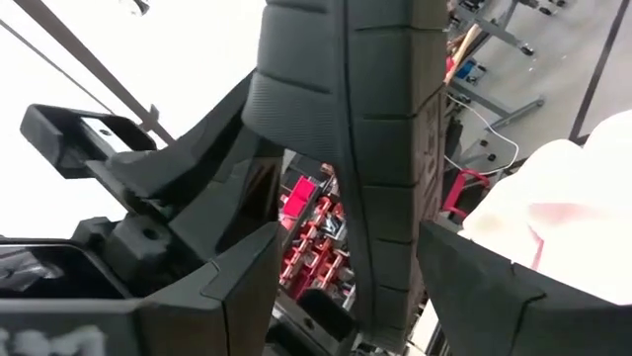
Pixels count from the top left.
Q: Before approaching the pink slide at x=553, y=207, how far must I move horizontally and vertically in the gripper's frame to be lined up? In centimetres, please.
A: You'd move 18 centimetres right and 6 centimetres down.
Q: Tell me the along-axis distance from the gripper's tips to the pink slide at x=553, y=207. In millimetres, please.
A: That'd be 140 millimetres.
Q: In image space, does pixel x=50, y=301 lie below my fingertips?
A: Yes.
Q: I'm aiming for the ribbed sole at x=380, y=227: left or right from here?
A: Right, that's it.
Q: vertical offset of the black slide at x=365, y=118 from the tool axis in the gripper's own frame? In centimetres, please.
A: It's 4 centimetres up.
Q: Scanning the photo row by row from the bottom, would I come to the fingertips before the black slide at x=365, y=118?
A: Yes.
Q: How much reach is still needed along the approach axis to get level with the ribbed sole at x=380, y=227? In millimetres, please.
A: The ribbed sole at x=380, y=227: 12 millimetres.
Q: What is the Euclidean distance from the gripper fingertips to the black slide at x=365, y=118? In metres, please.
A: That's about 0.04 metres.
